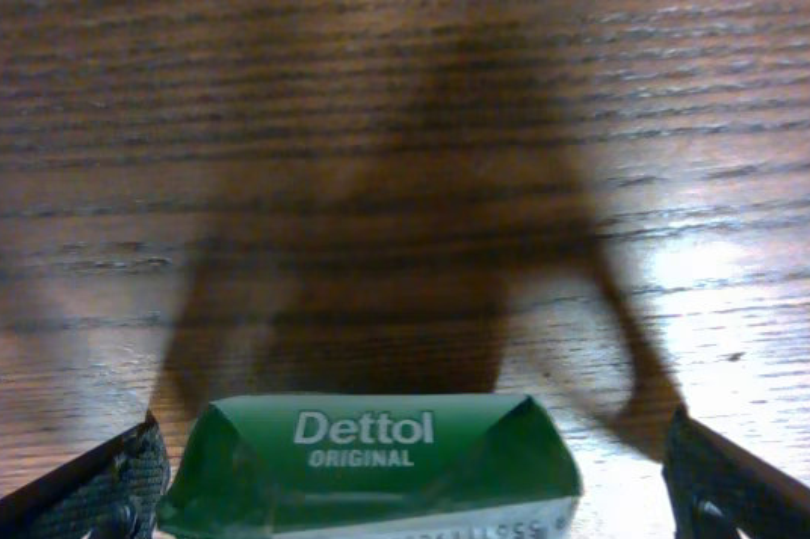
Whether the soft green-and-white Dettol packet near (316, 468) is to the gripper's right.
No.
